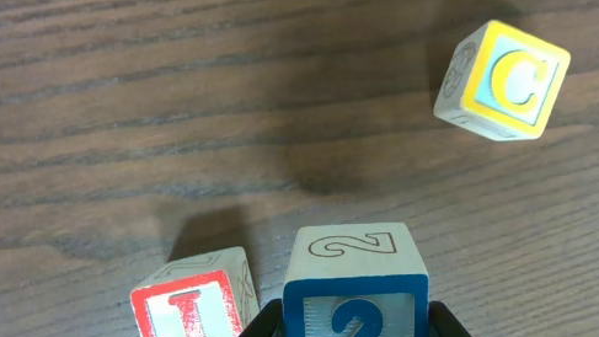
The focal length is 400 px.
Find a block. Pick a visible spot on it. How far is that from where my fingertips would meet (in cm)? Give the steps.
Where the fingertips would meet: pixel (349, 323), depth ~ 9.5 cm
Block: pixel (354, 295), depth ~ 7.9 cm
Forward = object depth - fingertip depth = 7.9 - 9.5 = -1.6 cm
Right of the fingertips ~ 0.1 cm
Down from the fingertips ~ -1.1 cm
Total distance = sqrt(forward**2 + right**2 + down**2) = sqrt((-1.6)**2 + 0.1**2 + (-1.1)**2) = 1.9 cm
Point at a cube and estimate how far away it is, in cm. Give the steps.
Pixel: (196, 309)
Opposite edges: (139, 328), (254, 297)
Span in pixels = sqrt((254 - 139)**2 + (328 - 297)**2) = 119 px
Real span ~ 3.6 cm
Depth = focal length * real span / span in pixels = 400 * 3.6 / 119 = 12.1 cm
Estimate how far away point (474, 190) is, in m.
0.156
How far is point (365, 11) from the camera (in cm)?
14.8
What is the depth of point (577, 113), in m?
0.158
